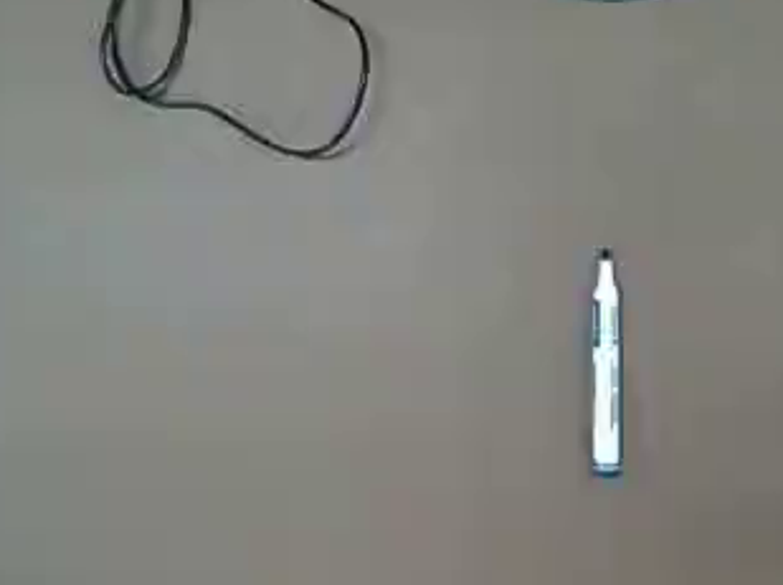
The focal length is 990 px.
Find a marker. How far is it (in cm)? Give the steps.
Pixel: (609, 300)
Opposite edges: (605, 249), (605, 474)
Span in pixels = 474 − 249 = 225 px
Real span ≈ 13.7 cm
Distance = focal length × real span / span in pixels = 990 × 13.7 / 225 = 60.3 cm
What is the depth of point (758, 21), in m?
0.57
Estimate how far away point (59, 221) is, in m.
0.61
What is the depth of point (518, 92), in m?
0.59
